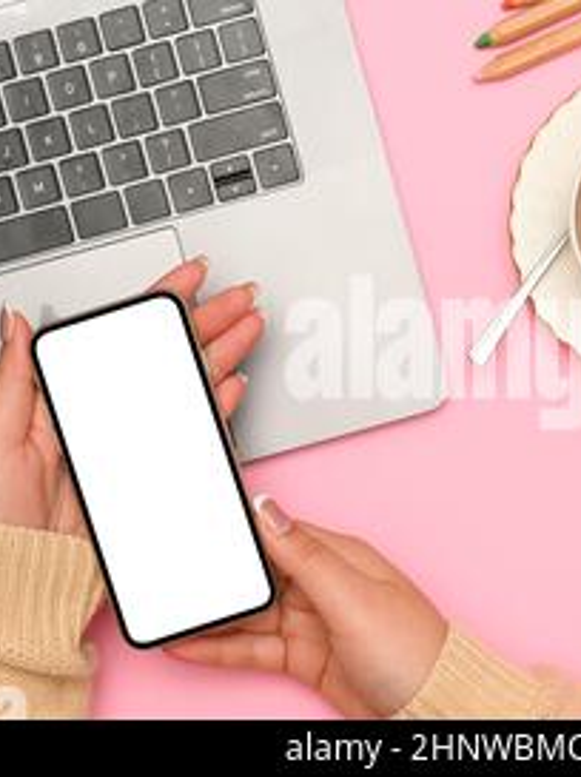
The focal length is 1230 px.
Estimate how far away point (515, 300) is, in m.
0.762
